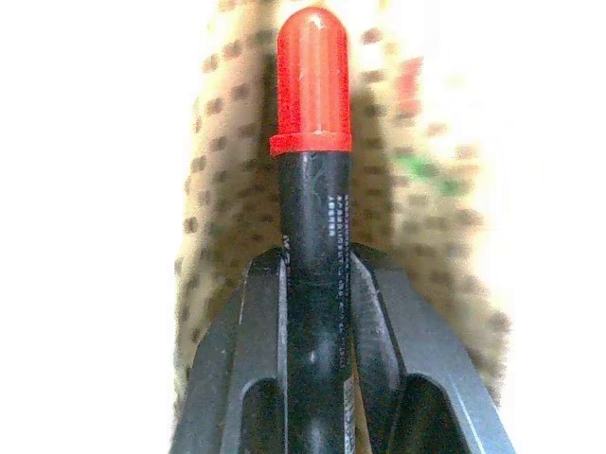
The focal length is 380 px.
> Tell me how far into the scene the dark marker at [316, 236] sits, measured from the camera.
Options: 0.05 m | 0.16 m | 0.02 m | 0.08 m
0.08 m
> Depth reading at the spot at pixel [426, 270]?
Options: 0.09 m | 0.04 m
0.09 m
> From the camera, how far is the spot at pixel [401, 172]?
Options: 0.05 m | 0.10 m | 0.17 m
0.10 m
> Compute the depth of the spot at pixel [224, 326] in camera coordinates.
Options: 0.33 m | 0.19 m | 0.07 m | 0.12 m
0.07 m
